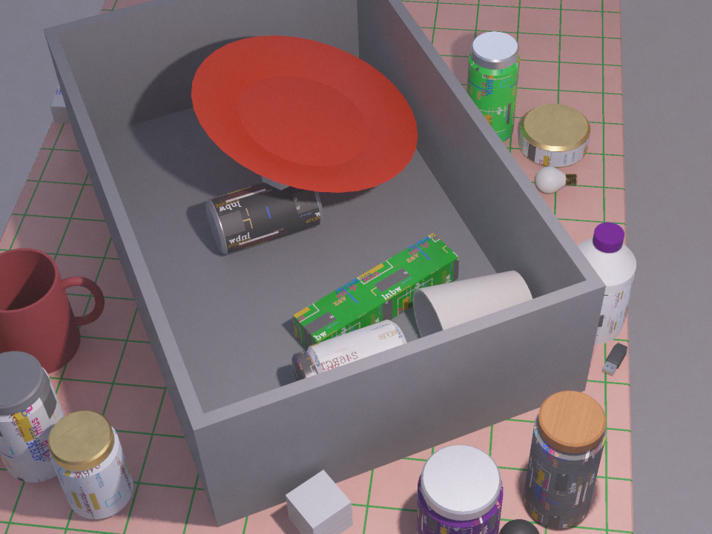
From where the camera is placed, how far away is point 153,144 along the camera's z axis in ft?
4.855

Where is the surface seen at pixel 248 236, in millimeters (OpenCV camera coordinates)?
(-121, -35, 1320)

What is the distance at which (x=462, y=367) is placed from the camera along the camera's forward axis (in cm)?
109.5

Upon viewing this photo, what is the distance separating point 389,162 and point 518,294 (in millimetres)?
225

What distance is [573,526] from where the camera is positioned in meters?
1.118

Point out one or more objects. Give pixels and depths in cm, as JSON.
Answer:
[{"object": "can", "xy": [261, 215], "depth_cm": 131.7}, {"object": "jar", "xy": [90, 464], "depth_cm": 106.8}]

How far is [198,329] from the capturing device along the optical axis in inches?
50.57

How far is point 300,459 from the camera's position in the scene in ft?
3.610

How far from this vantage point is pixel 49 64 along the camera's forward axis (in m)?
2.905

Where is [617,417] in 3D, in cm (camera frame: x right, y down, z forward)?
(26.6, 15.4, 119.7)

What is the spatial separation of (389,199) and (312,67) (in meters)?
0.182

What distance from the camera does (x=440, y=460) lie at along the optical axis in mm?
1061

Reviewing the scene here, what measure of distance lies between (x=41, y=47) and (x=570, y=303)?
2.187 metres

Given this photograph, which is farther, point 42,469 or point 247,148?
point 247,148

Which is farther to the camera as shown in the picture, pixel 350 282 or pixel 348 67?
pixel 348 67

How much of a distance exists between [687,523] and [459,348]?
113.8 centimetres

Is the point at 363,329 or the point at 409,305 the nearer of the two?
the point at 363,329

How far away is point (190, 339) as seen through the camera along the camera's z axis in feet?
4.187
